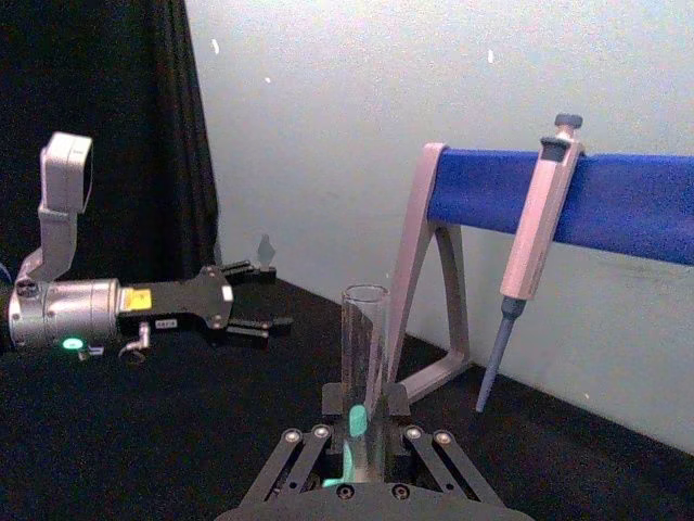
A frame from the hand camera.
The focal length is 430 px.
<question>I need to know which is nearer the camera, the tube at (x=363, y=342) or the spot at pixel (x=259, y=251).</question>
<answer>The tube at (x=363, y=342).</answer>
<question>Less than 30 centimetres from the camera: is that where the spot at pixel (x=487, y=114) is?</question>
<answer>No.</answer>
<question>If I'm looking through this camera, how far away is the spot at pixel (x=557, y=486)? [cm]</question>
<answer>Around 35.2 centimetres.</answer>
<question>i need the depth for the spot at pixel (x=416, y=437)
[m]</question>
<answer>0.134 metres from the camera.</answer>
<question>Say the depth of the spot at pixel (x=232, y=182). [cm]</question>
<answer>I'd say 93.4 centimetres.</answer>
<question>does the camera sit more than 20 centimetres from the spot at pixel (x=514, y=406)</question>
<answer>Yes.</answer>
